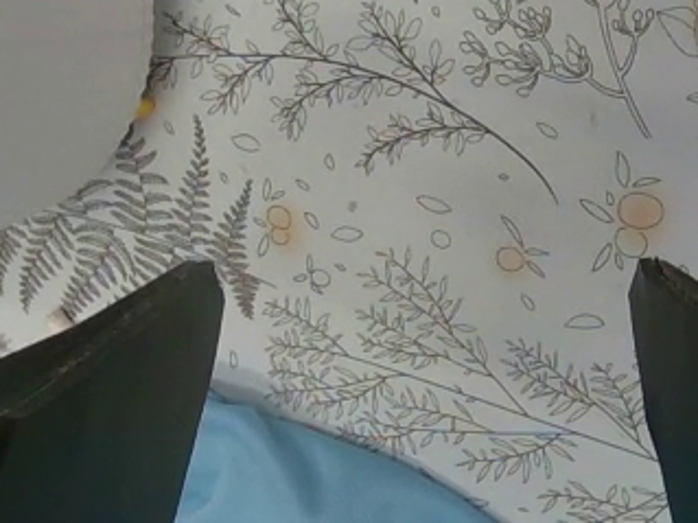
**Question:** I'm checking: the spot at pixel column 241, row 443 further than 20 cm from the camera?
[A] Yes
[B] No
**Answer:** A

